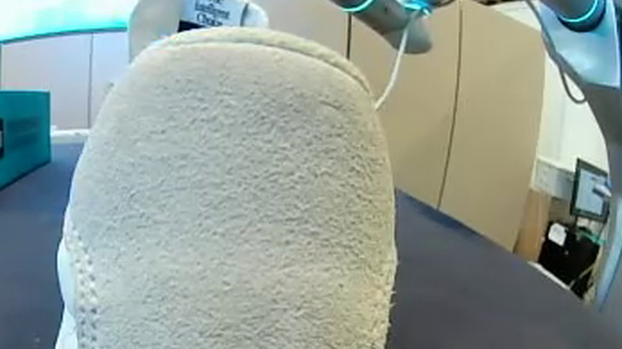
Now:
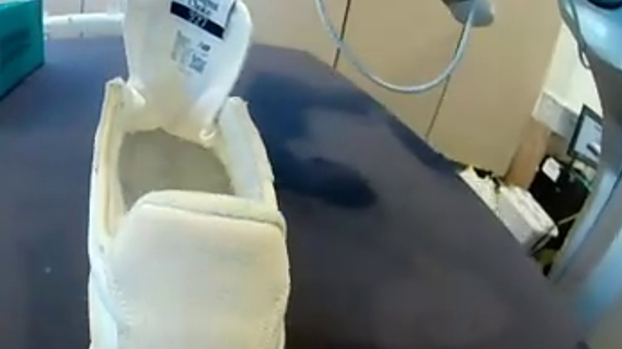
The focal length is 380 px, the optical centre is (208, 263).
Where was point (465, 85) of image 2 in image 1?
[463, 170]
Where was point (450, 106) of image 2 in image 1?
[452, 194]
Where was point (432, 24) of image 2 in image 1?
[426, 113]
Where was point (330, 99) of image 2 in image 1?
hidden
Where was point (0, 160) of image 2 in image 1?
out of view
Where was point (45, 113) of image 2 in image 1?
[48, 200]
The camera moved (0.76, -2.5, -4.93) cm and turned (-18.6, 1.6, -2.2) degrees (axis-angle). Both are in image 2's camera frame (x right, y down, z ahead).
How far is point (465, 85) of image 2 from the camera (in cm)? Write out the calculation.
Same point in image 1: (463, 170)
Lens distortion: too large to triangulate
Depth ≈ 187.5 cm
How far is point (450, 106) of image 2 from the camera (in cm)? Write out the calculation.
Same point in image 1: (452, 194)
Lens distortion: too large to triangulate
Depth ≈ 201.0 cm
